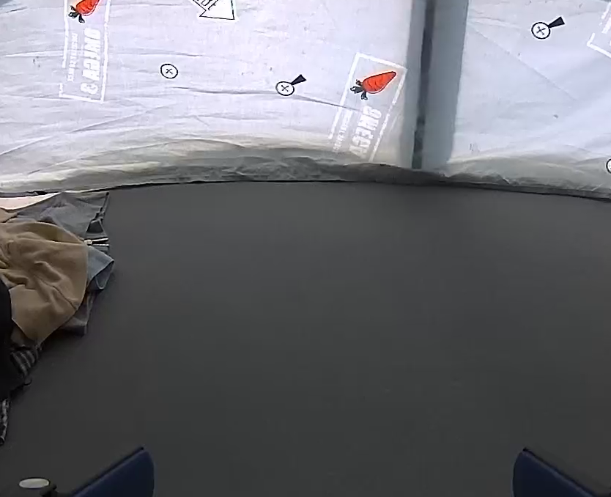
(1) Where in the image can you see a plastic sheet?
Solution: (203, 96)
(2) How far do you reckon the surface at (388, 207) is from the surface at (464, 159)? Reply in plain English.
Solution: approx 16 cm
